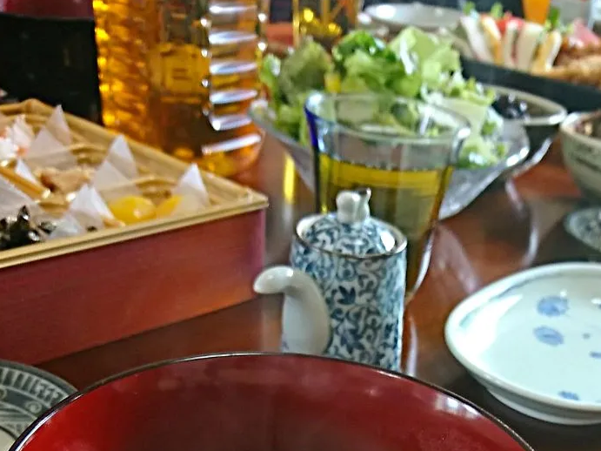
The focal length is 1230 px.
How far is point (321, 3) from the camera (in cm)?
103.5
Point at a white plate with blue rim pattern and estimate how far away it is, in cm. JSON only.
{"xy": [591, 340], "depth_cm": 73.9}
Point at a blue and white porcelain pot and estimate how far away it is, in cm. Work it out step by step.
Location: (343, 286)
Endpoints: (342, 191), (345, 359)
Size in pixels = √((345 − 342)² + (359 − 191)²) = 168 px
Physical size ≈ 8.6 cm
Depth = focal length × physical size / size in pixels = 1230 × 8.6 / 168 = 63.0 cm
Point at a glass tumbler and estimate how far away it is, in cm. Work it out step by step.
Location: (386, 162)
Endpoints: (334, 94), (431, 244)
Size in pixels = √((431 − 334)² + (244 − 94)²) = 179 px
Physical size ≈ 10.4 cm
Depth = focal length × physical size / size in pixels = 1230 × 10.4 / 179 = 71.5 cm
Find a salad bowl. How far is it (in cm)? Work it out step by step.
Location: (458, 180)
Endpoints: (252, 120), (516, 170)
Size in pixels = √((516 − 252)² + (170 − 120)²) = 269 px
Physical size ≈ 18.2 cm
Depth = focal length × physical size / size in pixels = 1230 × 18.2 / 269 = 83.2 cm
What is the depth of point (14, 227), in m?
0.651
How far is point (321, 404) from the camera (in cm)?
55.2
